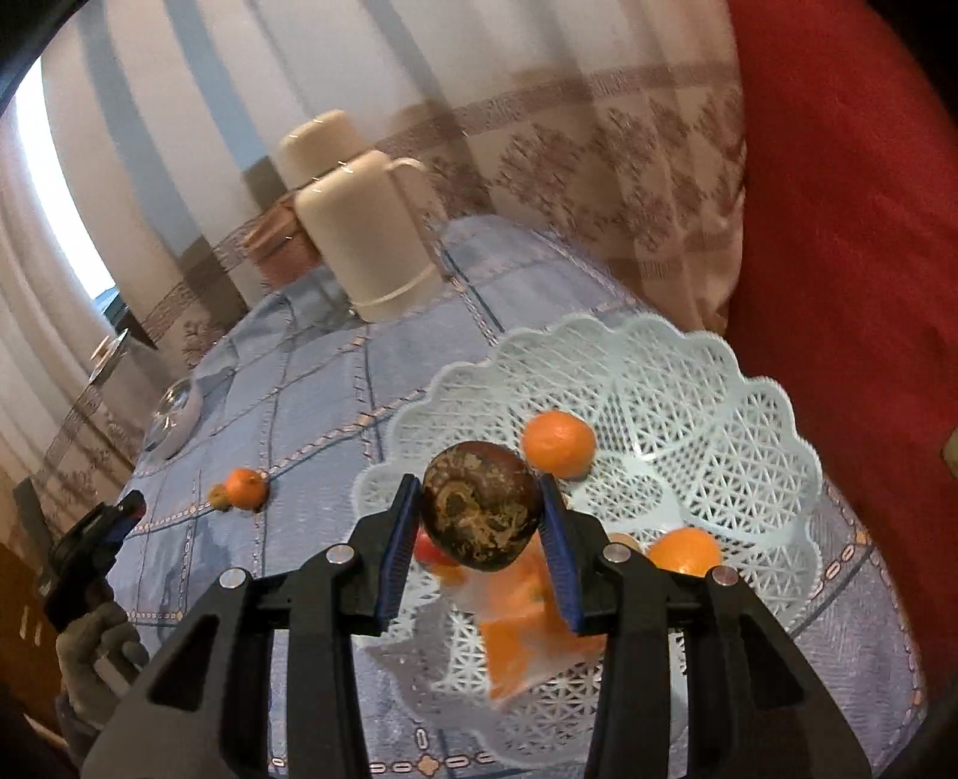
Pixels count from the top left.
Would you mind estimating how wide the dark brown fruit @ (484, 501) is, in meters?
That'd be about 0.040 meters.

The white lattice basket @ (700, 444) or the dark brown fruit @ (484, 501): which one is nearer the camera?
The dark brown fruit is nearer.

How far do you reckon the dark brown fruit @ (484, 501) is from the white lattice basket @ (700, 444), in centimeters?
Around 13.0 centimeters, point to point.

